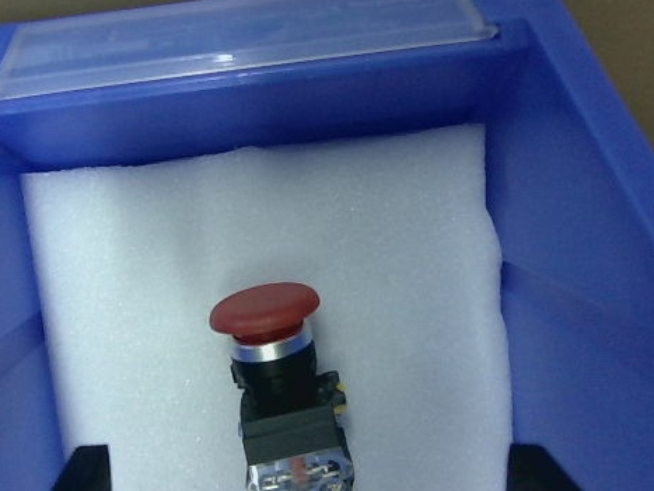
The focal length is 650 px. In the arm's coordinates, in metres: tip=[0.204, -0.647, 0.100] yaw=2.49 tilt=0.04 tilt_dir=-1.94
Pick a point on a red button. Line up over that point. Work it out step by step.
Red button: at (265, 313)
Going straight down, the gripper lands at: (304, 383)
Offset right in the image ≈ -0.012 m
Offset up in the image ≈ 0.026 m
Image right, in the arm's axes = (cos(yaw), sin(yaw)) = (cos(2.49), sin(2.49)) = (-0.795, 0.606)
Image up, in the arm's axes = (-sin(yaw), cos(yaw)) = (-0.606, -0.795)
Move = offset right × image right + offset up × image up = -0.012 × (-0.795, 0.606) + 0.026 × (-0.606, -0.795) = (-0.006, -0.028) m
Target = tip + move = (0.204, -0.647) + (-0.006, -0.028) = (0.198, -0.675) m
Distance to move = √((-0.006)² + (-0.028)²) = 0.029 m
Lined up before the move (within 0.02 m)? 0.029 ≥ 0.02, so no
